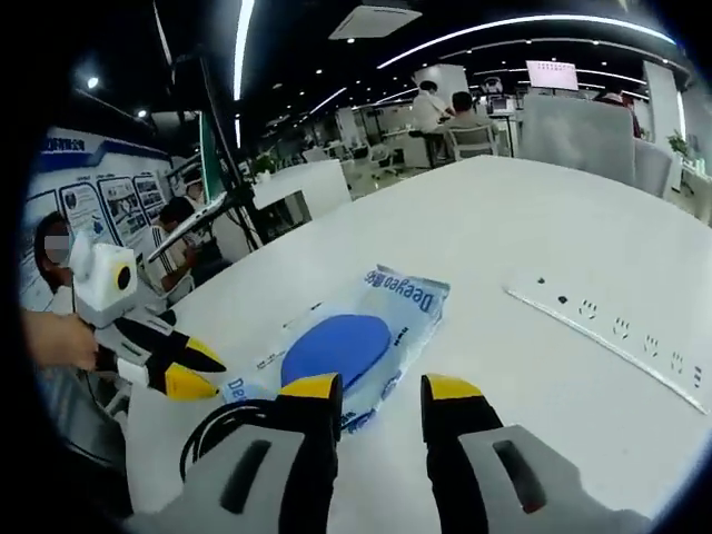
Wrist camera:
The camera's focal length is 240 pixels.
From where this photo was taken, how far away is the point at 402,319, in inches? ~8.2 in
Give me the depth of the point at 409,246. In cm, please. ~33.5 cm
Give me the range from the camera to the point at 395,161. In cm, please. ~416.8 cm
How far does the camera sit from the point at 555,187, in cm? ~39.4 cm
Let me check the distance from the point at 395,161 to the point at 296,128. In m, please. ~2.513 m
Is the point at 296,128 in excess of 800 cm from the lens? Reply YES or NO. NO
